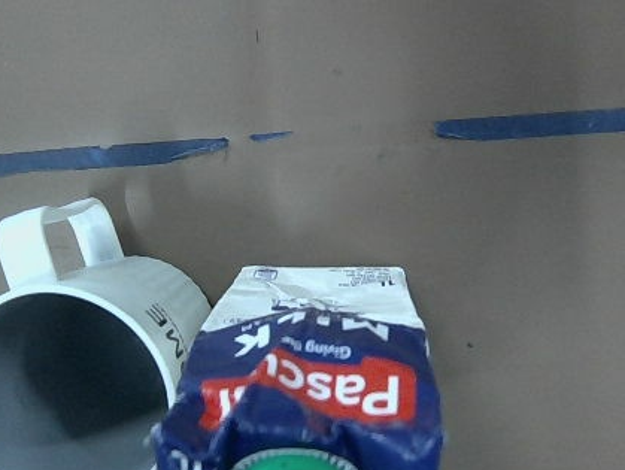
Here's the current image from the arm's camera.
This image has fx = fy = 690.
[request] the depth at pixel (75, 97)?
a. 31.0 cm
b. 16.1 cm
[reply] a. 31.0 cm
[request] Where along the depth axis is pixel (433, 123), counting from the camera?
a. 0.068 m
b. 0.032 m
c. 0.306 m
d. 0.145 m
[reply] c. 0.306 m
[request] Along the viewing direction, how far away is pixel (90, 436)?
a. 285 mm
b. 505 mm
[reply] a. 285 mm
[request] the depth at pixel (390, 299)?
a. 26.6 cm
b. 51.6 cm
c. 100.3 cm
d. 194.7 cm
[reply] a. 26.6 cm
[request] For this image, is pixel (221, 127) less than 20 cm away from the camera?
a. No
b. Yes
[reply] a. No
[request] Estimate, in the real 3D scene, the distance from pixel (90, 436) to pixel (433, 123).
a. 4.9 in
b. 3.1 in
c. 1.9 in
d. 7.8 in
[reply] d. 7.8 in
